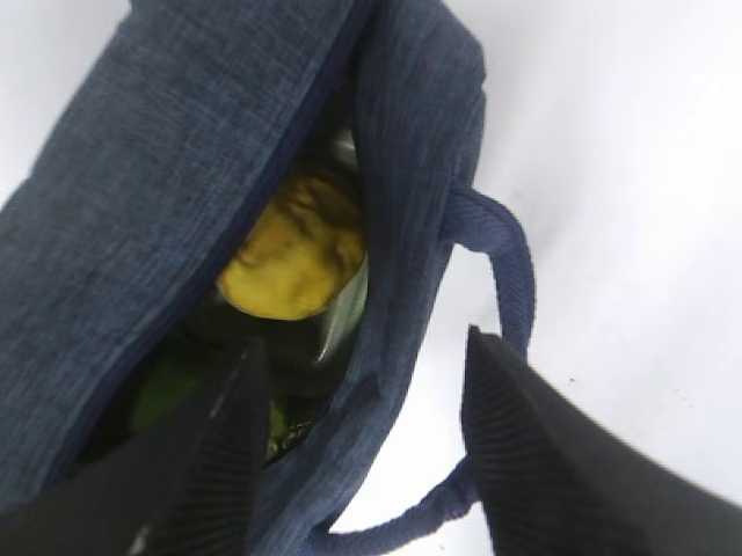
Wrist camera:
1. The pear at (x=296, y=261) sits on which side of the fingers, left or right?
left
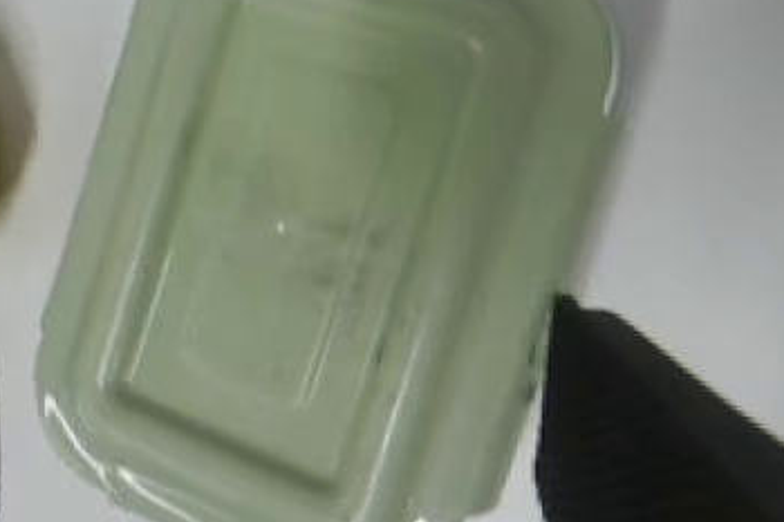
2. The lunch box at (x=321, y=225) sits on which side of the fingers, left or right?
right
